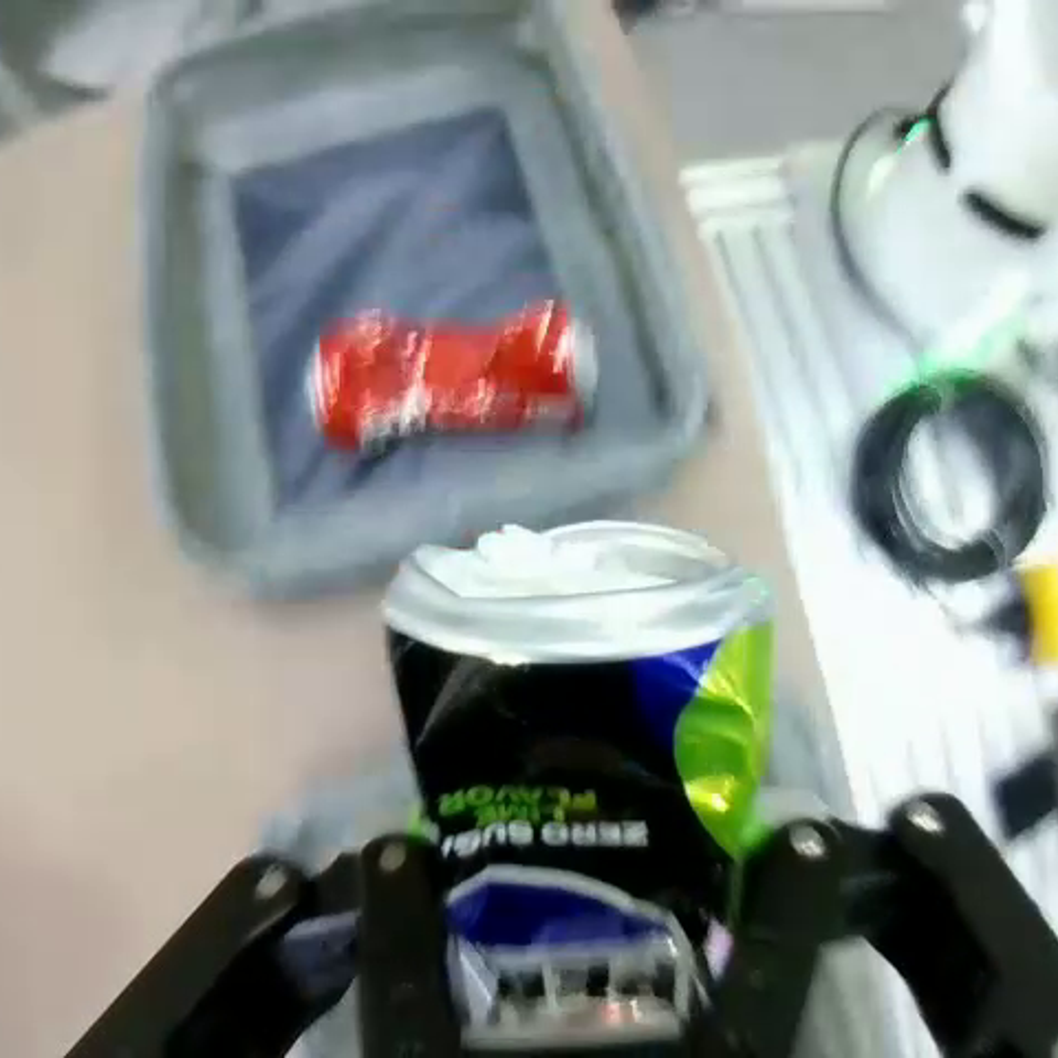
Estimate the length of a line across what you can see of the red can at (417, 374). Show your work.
Actual size ~ 12.6 cm
Opposite edges: (310, 386), (591, 356)
Size in pixels = sqrt((591 - 310)**2 + (386 - 356)**2) = 283 px
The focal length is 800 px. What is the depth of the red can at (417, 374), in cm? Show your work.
Depth = focal length * actual size / size in pixels = 800 * 12.6 / 283 = 35.6 cm
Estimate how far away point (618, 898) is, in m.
0.100
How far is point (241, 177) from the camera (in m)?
0.402
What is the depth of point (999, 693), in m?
0.502
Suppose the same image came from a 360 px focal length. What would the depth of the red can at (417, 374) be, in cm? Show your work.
Depth = focal length * actual size / size in pixels = 360 * 12.6 / 283 = 16.0 cm
